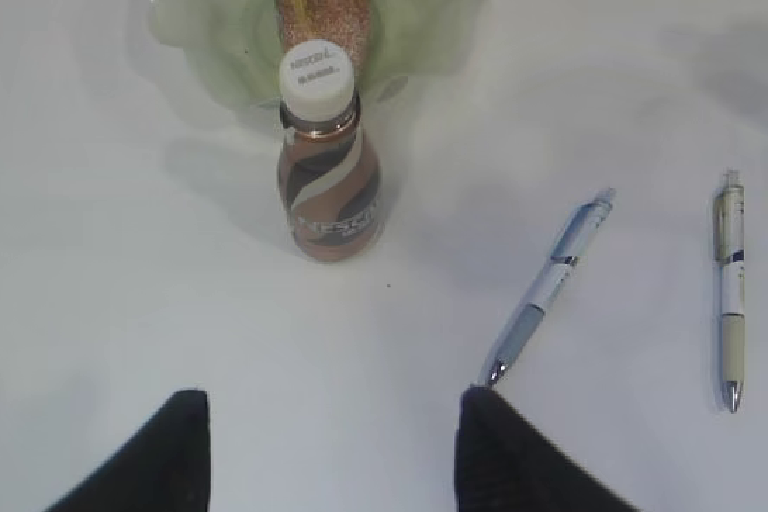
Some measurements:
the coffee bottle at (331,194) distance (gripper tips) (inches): 9
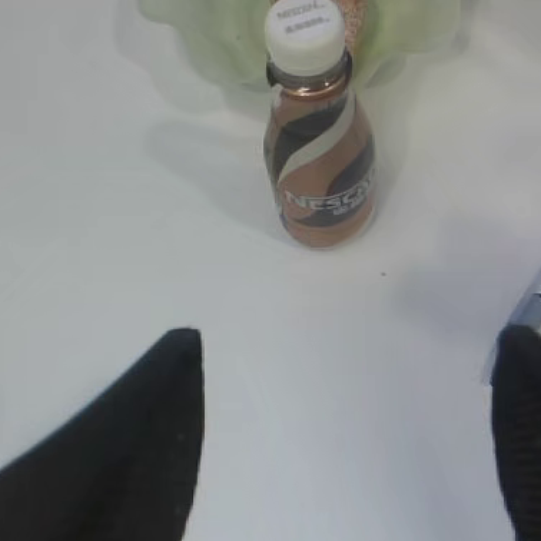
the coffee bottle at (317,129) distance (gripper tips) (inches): 8
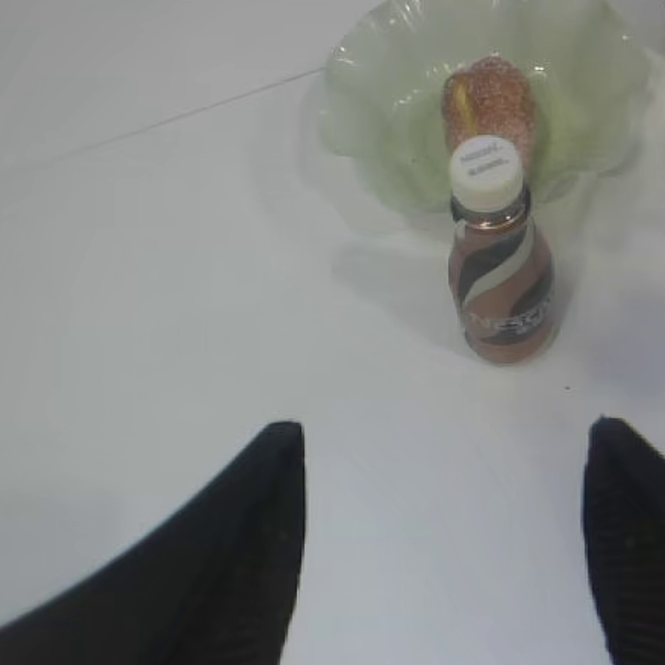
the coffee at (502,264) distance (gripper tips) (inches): 10
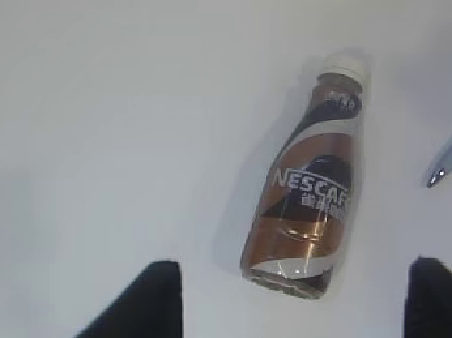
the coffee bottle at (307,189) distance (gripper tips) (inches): 11
